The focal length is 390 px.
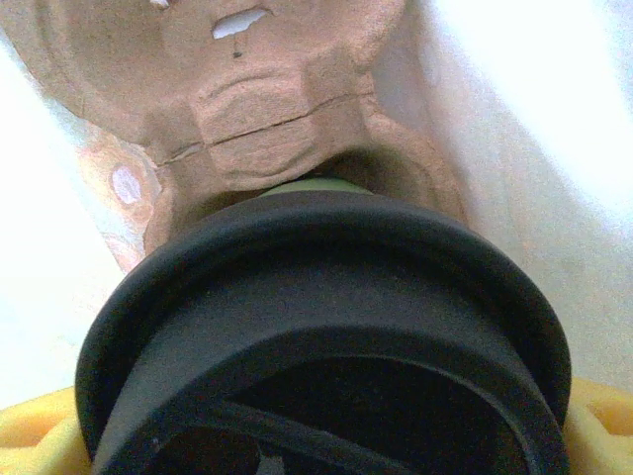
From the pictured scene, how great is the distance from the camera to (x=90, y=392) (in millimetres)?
68

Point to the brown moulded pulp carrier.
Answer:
(267, 119)

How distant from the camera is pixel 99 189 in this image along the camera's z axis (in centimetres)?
15.9

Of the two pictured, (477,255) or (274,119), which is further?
(274,119)

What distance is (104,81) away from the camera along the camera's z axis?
5.35 inches

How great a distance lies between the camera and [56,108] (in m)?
0.147

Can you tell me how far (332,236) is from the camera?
0.216 ft

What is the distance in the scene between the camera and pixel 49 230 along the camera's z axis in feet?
0.548

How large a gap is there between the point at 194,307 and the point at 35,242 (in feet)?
0.489

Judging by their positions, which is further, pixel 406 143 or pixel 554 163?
pixel 554 163

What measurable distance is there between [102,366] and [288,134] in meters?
0.088

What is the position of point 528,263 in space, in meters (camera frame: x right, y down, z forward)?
(0.096, 0.012, 0.177)

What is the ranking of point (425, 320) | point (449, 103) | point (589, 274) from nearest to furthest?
point (425, 320), point (449, 103), point (589, 274)

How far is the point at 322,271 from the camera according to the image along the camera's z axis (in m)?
0.063

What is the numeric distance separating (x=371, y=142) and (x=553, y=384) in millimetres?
90

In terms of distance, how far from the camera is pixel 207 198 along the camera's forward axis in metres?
0.136

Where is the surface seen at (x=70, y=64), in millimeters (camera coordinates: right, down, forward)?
(-87, -60, 133)

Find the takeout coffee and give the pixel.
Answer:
(318, 185)
